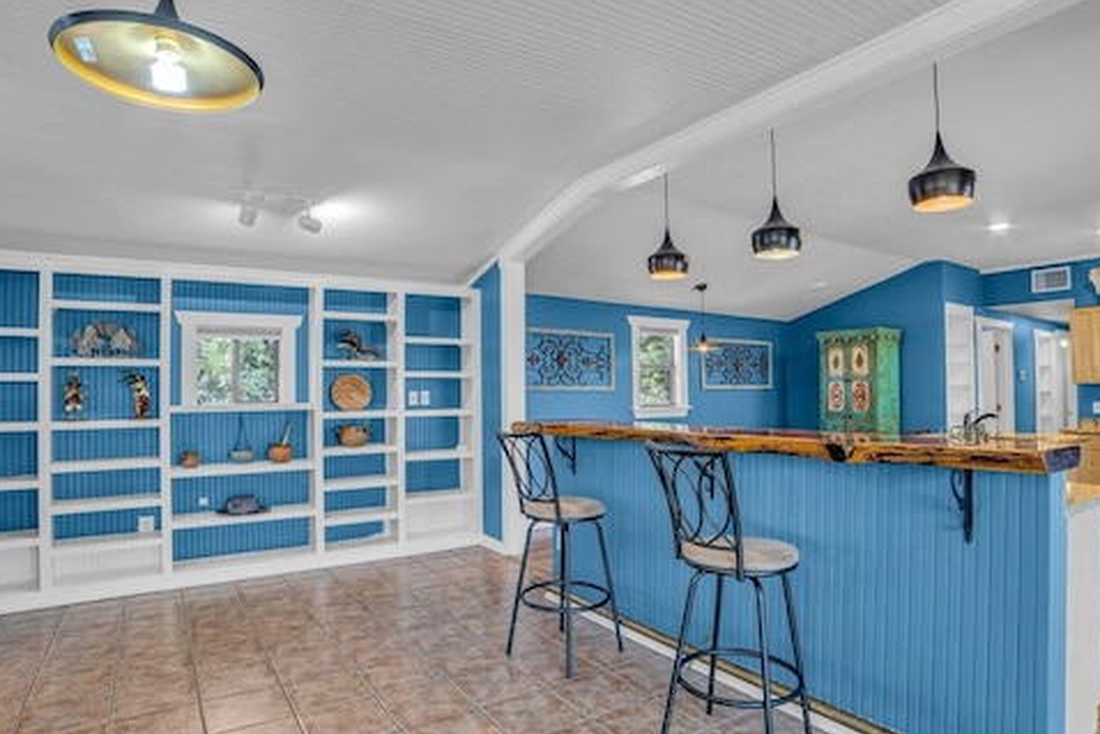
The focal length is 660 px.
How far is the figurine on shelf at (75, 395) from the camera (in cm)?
474.6
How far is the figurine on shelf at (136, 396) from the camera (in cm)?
498.0
